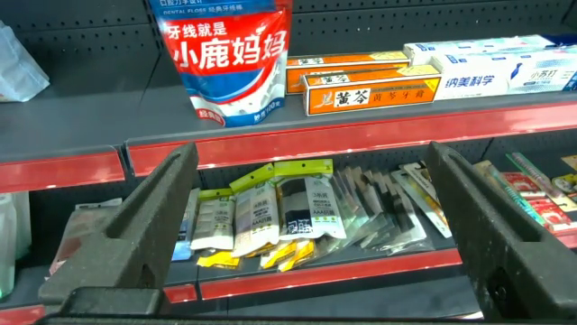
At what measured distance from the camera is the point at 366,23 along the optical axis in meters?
0.609

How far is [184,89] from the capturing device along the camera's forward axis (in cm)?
48.3

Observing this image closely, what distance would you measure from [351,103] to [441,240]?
478 millimetres

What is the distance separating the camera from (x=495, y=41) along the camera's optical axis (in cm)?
44.5

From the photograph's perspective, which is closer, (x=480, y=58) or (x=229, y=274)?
(x=480, y=58)

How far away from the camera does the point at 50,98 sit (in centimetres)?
48.5

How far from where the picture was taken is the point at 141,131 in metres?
0.404

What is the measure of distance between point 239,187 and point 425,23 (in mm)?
578

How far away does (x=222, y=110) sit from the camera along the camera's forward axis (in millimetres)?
380

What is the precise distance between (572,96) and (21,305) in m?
1.086

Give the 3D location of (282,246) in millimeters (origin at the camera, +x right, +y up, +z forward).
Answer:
(-4, -186, 659)

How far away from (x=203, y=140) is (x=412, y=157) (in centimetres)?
68.3

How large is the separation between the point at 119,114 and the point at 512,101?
0.567 metres

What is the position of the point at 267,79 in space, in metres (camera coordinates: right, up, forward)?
(-0.021, 0.104, 0.370)

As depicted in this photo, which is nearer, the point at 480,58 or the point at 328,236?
the point at 480,58

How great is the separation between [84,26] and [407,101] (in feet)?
1.938

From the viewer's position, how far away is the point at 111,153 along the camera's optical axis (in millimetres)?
386

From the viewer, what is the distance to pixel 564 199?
774 mm

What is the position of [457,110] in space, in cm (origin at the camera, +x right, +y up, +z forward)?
(23.7, 7.2, 40.3)

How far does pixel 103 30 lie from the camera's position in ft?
1.845
